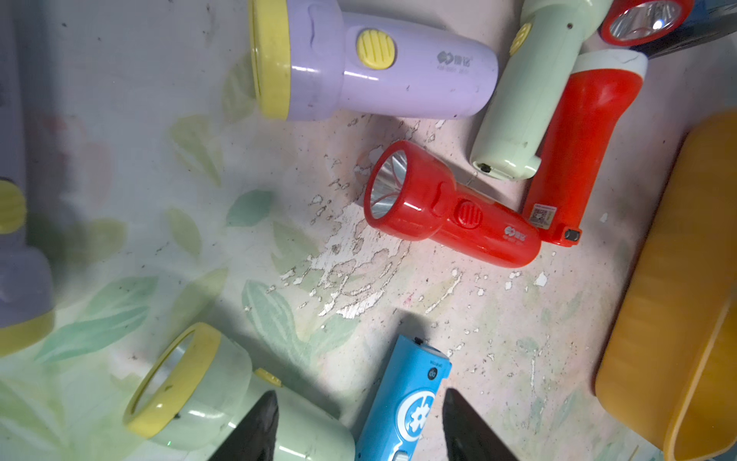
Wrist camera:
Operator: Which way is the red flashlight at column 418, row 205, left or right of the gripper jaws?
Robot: Right.
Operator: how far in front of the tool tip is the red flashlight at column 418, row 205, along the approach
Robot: 5.6 cm.
